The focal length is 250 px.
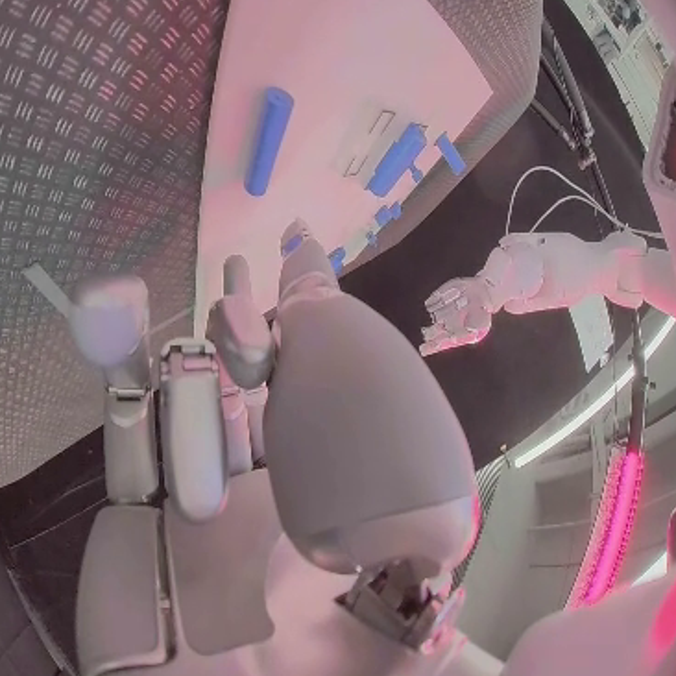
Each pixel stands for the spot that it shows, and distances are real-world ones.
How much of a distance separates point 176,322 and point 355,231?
276mm

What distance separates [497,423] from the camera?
3.475ft

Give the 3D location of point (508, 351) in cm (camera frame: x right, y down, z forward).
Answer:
(78.1, 5.9, 101.0)

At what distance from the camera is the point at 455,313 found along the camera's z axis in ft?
1.360

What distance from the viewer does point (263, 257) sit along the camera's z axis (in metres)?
0.233

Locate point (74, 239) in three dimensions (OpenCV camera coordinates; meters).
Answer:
(-0.124, -0.037, 0.070)

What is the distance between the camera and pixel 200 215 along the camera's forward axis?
0.126 metres

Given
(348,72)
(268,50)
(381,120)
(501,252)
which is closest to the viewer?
(268,50)

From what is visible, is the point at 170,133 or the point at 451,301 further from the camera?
the point at 451,301

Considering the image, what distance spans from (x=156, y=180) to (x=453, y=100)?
0.288 meters

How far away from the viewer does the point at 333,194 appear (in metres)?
0.221

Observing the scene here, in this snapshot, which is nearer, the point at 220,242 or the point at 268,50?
the point at 268,50

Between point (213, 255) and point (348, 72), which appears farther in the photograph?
point (213, 255)

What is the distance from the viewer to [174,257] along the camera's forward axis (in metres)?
0.143

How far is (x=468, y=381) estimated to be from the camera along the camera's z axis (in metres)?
1.042

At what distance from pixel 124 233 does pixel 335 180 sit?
0.166m

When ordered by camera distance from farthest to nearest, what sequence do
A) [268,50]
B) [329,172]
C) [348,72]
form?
[329,172] > [348,72] > [268,50]

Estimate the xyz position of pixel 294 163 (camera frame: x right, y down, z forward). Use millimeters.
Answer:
(-26, -93, 146)

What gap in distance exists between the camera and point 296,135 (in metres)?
0.126

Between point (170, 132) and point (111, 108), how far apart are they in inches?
1.16

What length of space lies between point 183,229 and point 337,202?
157 mm

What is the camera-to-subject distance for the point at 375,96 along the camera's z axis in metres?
0.138

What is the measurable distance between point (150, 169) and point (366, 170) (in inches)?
6.57
